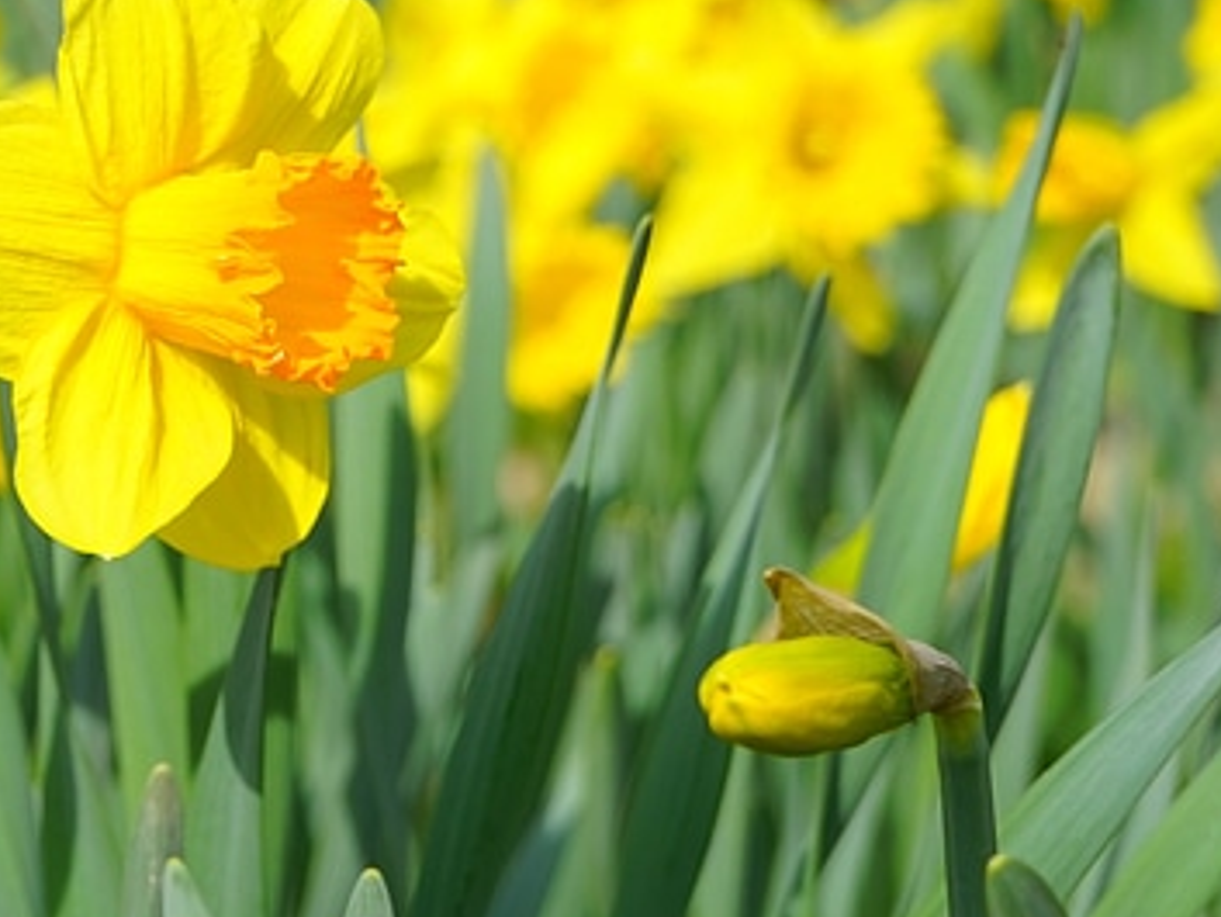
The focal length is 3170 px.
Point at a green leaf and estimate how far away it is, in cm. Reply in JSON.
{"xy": [506, 721], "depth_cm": 50.0}
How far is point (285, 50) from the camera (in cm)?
45.7
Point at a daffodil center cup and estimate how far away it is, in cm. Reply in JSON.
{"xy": [271, 264], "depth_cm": 43.9}
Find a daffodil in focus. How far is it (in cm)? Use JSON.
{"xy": [178, 247], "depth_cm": 44.1}
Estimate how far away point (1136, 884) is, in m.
0.47
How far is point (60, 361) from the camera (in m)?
0.43
